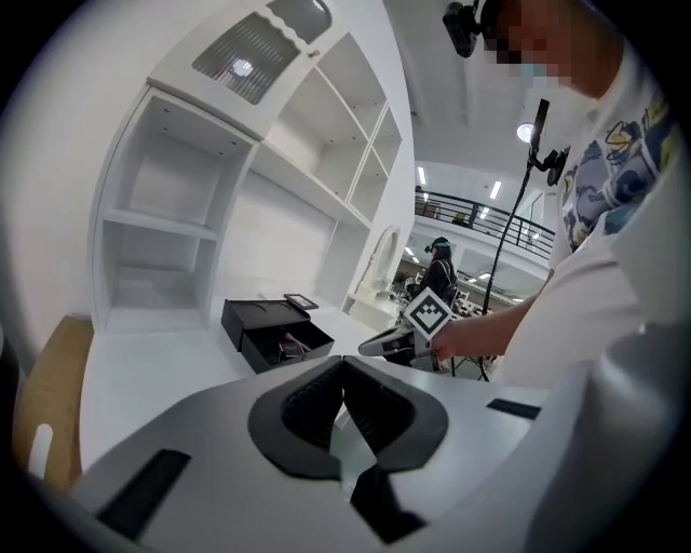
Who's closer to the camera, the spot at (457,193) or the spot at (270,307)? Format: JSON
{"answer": "spot at (270,307)"}

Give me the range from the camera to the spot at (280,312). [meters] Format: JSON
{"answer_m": 0.504}

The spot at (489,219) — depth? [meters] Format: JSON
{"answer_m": 3.661}

